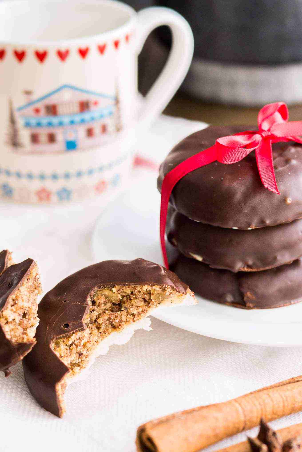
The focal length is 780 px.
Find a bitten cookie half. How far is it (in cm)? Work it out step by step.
Position in the image: (94, 321)
Edges: (25, 379), (159, 265)
Apparent size = √((159 - 25)² + (379 - 265)²) = 176 px
Physical size ≈ 6.7 cm
Distance = focal length × physical size / apparent size = 780 × 6.7 / 176 = 29.7 cm
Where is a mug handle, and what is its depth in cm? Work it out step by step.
Position in the image: (173, 61)
Edges: (146, 126), (169, 8)
Apparent size = √((169 - 146)² + (126 - 8)²) = 120 px
Physical size ≈ 6.4 cm
Distance = focal length × physical size / apparent size = 780 × 6.4 / 120 = 41.6 cm
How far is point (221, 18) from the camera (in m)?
0.474
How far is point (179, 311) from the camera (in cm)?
31.0
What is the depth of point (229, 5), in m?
0.468
